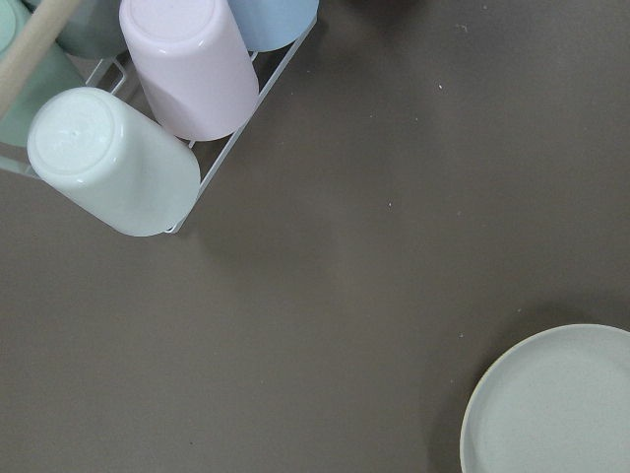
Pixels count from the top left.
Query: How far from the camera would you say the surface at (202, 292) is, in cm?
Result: about 39.3 cm
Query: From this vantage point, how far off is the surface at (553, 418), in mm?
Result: about 392 mm
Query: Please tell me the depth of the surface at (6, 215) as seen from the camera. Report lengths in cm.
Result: about 39.5 cm
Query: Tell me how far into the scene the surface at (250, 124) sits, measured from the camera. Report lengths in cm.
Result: about 39.5 cm
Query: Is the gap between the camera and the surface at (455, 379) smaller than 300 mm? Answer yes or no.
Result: no
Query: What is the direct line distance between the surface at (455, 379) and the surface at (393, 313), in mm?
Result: about 78 mm
